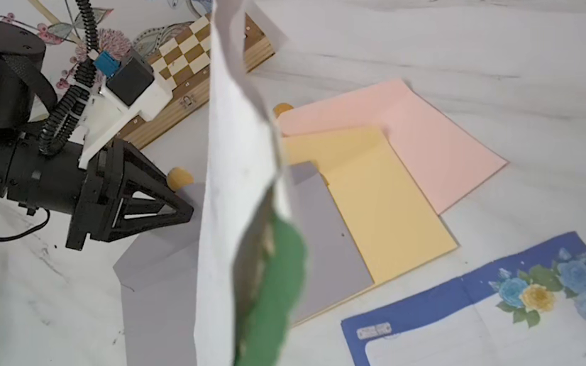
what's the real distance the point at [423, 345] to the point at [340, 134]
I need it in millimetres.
Approximately 180 millimeters.

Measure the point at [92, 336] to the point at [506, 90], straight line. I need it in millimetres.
Approximately 433 millimeters.

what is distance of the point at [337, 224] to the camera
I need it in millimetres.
Approximately 420 millimeters.

